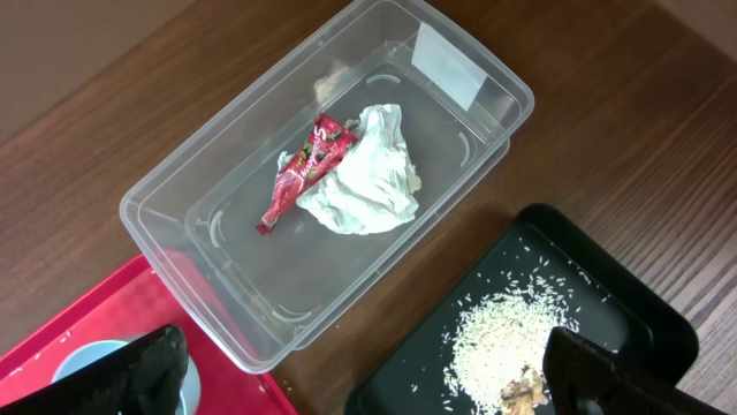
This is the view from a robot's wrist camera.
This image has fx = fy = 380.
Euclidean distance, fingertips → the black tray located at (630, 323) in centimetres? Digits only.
38.0
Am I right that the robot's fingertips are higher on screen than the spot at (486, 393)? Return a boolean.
true
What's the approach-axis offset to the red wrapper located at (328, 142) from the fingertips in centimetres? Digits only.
30.0
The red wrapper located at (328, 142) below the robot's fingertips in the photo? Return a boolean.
false
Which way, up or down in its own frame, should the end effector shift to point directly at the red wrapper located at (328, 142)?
down
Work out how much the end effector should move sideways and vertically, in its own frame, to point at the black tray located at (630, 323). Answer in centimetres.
right 25.8 / down 18.2
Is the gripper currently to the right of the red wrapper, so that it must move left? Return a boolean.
true
